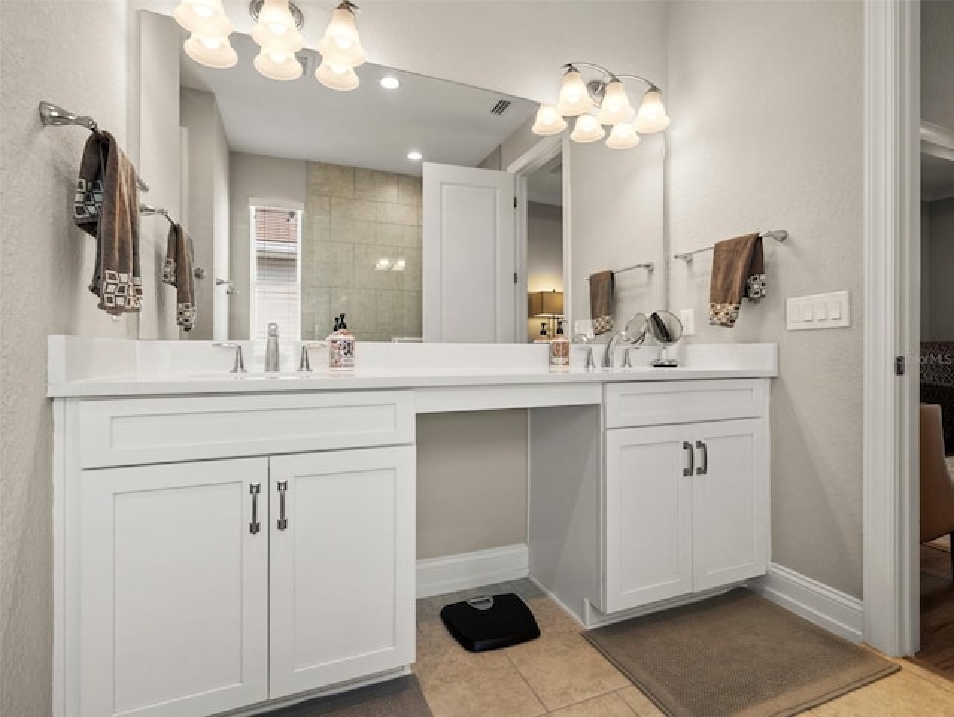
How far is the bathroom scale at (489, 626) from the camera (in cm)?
167.4
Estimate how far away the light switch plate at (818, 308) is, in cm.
170.5
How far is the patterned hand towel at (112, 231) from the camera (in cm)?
106.2
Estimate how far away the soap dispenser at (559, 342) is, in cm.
198.3
